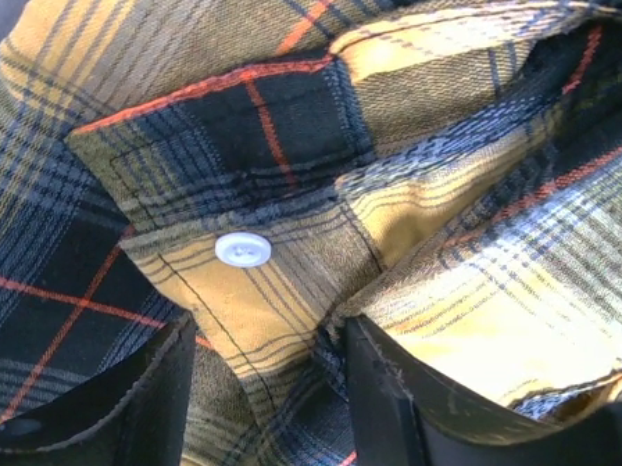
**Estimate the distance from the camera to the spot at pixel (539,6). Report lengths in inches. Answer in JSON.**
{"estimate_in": 4}

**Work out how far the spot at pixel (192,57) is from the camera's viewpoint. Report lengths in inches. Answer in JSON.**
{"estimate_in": 4}

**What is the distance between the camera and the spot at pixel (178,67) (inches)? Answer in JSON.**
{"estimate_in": 4}

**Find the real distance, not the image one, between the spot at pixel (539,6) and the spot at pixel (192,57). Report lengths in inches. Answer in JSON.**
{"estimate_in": 2}

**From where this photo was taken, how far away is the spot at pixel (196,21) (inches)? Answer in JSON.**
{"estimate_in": 4}

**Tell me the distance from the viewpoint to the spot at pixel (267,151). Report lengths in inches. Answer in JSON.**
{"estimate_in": 4}

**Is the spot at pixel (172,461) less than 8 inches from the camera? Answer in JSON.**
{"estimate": true}

